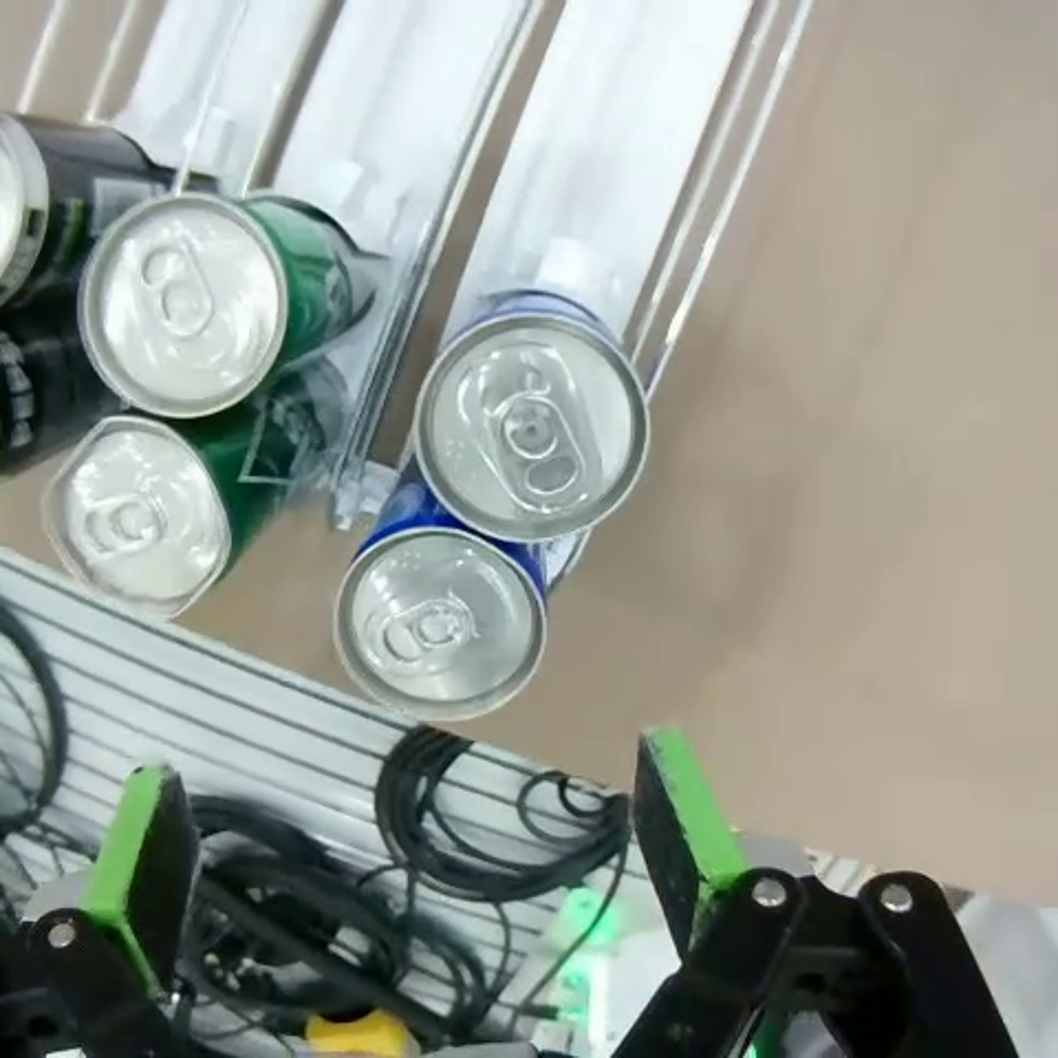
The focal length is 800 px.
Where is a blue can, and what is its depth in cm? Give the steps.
Pixel: (441, 605)
Edge pixels: (354, 559), (539, 662)
Span in pixels = √((539 − 354)² + (662 − 559)²) = 212 px
Actual span ≈ 5.1 cm
Distance from the camera = focal length × actual span ÷ span in pixels = 800 × 5.1 ÷ 212 = 19.2 cm
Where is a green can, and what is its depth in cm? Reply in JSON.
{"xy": [157, 505], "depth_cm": 18.1}
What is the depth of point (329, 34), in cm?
25.5
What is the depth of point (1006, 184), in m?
0.261
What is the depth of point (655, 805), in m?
0.123
